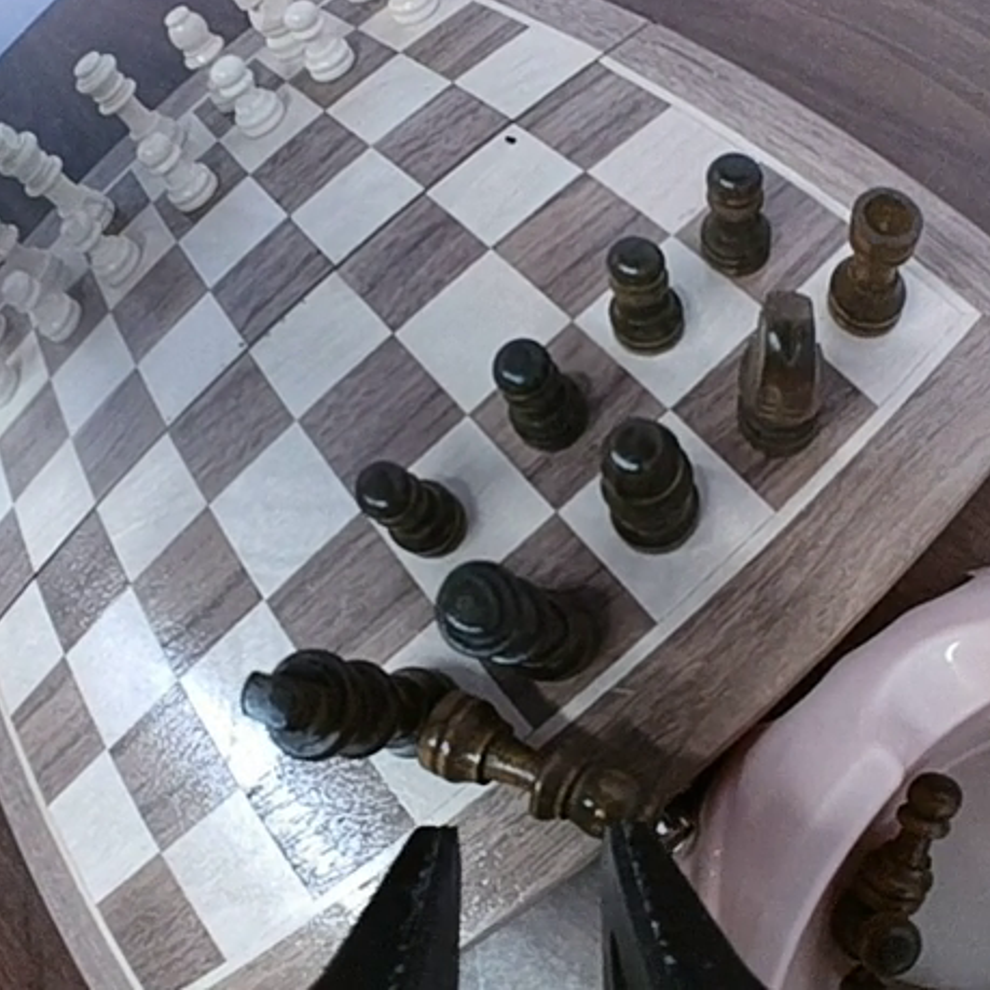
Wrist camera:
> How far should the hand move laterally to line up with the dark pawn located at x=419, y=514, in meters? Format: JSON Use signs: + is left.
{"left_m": 0.020}
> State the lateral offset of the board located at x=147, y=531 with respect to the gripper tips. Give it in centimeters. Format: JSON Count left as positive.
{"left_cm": 9.7}
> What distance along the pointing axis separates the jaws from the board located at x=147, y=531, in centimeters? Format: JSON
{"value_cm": 8.6}
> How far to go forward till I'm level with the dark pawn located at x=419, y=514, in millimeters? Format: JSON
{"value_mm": 55}
